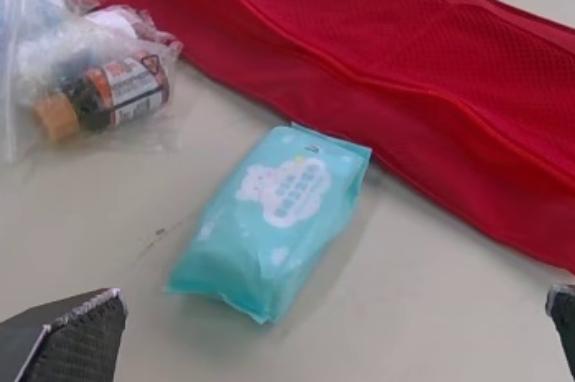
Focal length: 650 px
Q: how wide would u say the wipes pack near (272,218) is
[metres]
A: 0.05 metres
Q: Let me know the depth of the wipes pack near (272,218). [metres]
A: 0.25 metres
